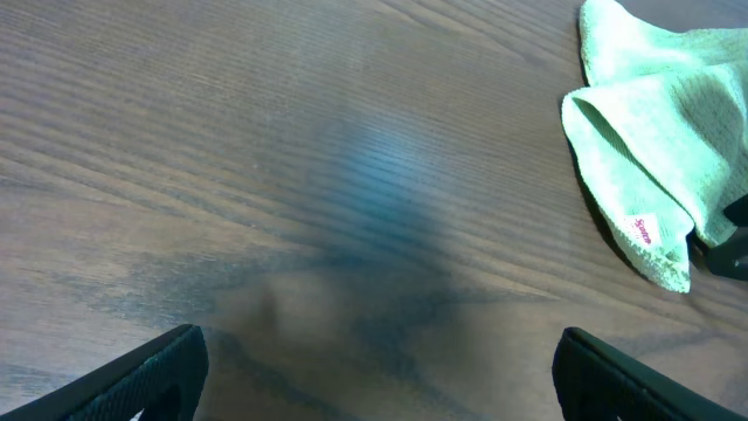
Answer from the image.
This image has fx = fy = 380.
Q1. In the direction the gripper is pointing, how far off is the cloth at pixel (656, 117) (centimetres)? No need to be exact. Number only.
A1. 21

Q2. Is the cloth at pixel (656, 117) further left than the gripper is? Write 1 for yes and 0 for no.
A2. 0

